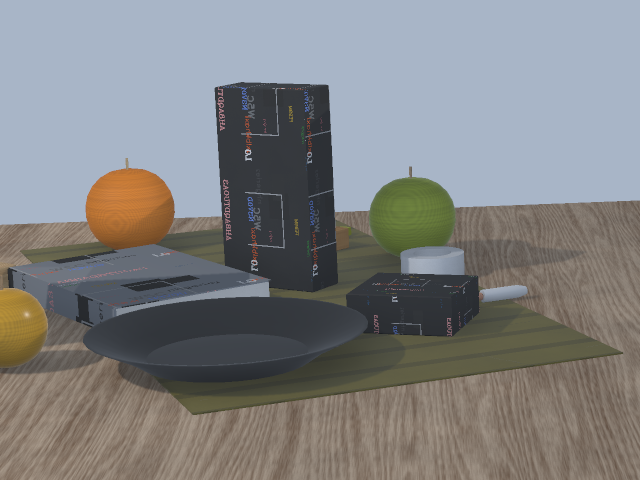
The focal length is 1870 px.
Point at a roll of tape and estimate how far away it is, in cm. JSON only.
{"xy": [433, 260], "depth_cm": 154.5}
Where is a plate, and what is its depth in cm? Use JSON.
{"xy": [225, 337], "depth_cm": 137.9}
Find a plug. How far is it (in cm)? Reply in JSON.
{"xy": [502, 293], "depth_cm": 146.7}
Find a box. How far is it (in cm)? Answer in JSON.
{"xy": [277, 183], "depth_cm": 153.0}
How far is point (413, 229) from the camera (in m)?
1.608
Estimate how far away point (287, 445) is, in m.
1.129
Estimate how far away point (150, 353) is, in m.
1.343
